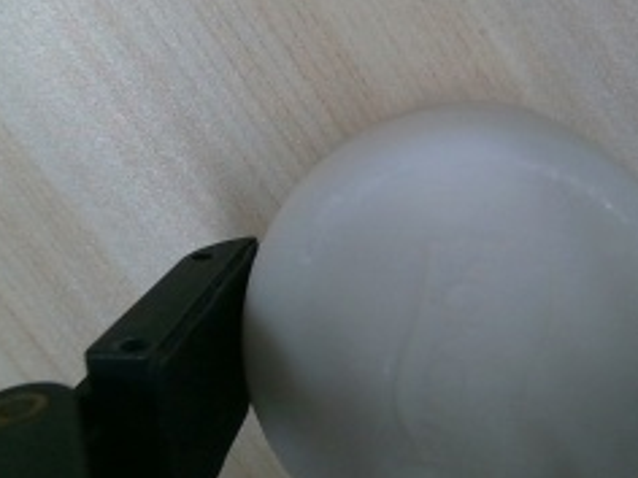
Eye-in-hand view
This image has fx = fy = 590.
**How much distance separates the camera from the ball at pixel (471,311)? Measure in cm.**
Somewhere near 7.0 centimetres.

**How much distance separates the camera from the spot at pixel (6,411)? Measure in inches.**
I'd say 2.7 inches.

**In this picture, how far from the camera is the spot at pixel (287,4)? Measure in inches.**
The camera is 4.0 inches from the spot at pixel (287,4).

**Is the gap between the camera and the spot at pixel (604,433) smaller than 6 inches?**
yes

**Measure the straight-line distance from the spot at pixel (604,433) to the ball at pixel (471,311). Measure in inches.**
Around 0.9 inches, point to point.

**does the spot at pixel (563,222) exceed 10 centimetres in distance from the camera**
no

